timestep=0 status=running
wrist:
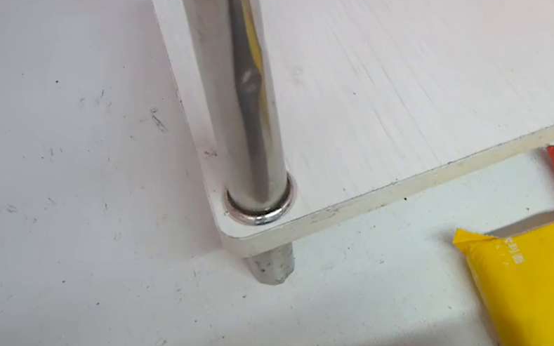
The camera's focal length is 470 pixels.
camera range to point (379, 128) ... 23.9 cm
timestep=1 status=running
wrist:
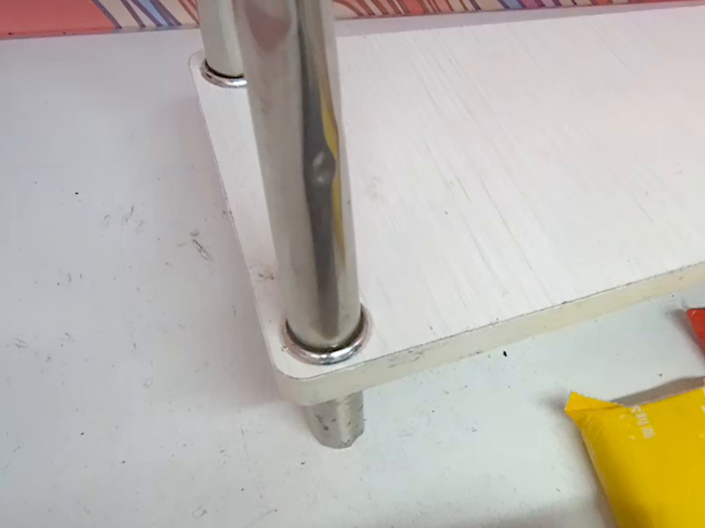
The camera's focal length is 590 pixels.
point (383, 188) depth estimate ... 26.8 cm
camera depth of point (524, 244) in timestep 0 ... 23.4 cm
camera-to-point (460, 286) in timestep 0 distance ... 25.3 cm
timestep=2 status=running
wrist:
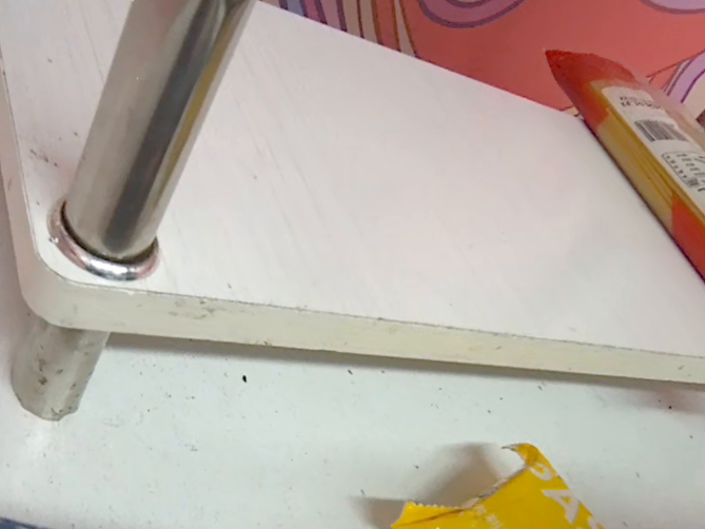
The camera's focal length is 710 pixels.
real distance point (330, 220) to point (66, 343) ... 10.4 cm
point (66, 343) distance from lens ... 19.2 cm
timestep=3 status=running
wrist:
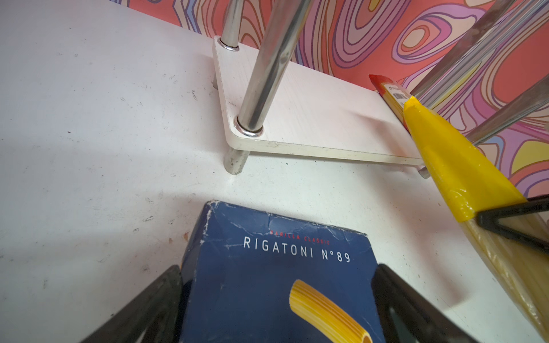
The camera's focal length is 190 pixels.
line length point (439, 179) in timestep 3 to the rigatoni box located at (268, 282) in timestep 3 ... 24.7 cm
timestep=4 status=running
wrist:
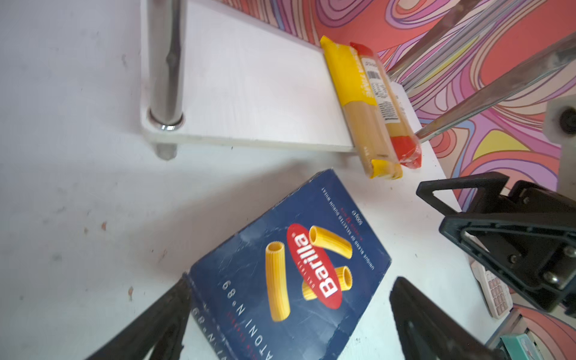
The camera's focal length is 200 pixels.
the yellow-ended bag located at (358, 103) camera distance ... 34.1 cm
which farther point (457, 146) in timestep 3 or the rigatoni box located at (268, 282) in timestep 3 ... Point (457, 146) in timestep 3
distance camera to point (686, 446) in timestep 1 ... 21.6 cm
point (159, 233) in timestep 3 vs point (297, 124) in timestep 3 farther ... Point (297, 124) in timestep 3
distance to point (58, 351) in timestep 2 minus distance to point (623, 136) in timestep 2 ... -30.2 cm
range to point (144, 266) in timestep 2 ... 18.6 cm
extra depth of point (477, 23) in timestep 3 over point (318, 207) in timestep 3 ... 12.8 cm
